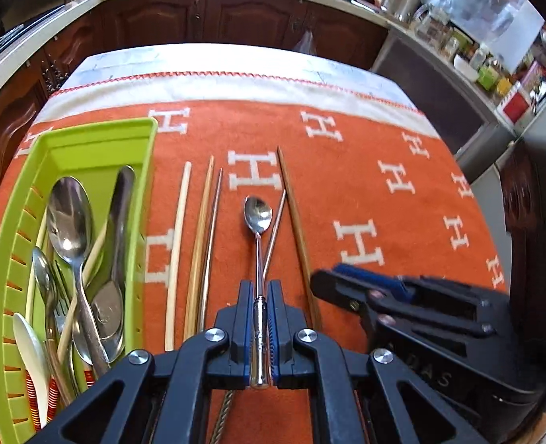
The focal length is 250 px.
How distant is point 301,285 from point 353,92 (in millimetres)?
332

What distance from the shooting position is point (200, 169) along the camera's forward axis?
20.1cm

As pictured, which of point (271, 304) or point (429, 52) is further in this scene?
point (429, 52)

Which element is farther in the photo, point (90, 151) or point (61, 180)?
point (90, 151)

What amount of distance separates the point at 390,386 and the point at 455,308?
9.2 cm

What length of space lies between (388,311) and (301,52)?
0.97m

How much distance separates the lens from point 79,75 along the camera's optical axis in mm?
245

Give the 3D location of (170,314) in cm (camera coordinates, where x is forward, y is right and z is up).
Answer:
(13.8, -6.5, -5.9)

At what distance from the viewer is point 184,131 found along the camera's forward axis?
0.22m

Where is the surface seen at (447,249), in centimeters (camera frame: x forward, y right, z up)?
(23.3, 20.6, -3.1)

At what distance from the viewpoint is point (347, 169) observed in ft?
0.80

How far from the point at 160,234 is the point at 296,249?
10.3cm

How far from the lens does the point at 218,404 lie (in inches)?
4.72

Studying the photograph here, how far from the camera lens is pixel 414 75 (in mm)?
675

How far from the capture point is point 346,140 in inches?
10.66

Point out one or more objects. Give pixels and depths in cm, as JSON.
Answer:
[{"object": "steel spoon", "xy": [257, 215], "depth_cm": 18.2}, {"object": "pale chopstick", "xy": [176, 258], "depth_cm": 15.8}, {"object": "green utensil tray", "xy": [96, 143], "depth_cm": 15.6}]

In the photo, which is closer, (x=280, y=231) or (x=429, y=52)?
(x=280, y=231)

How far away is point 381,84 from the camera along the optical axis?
42.3cm
